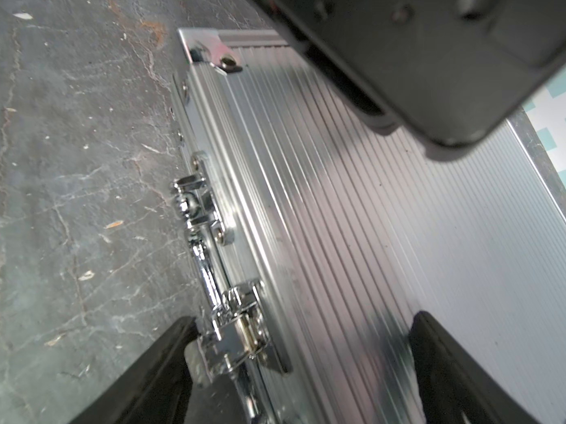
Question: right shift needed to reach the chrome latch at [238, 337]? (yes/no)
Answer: No

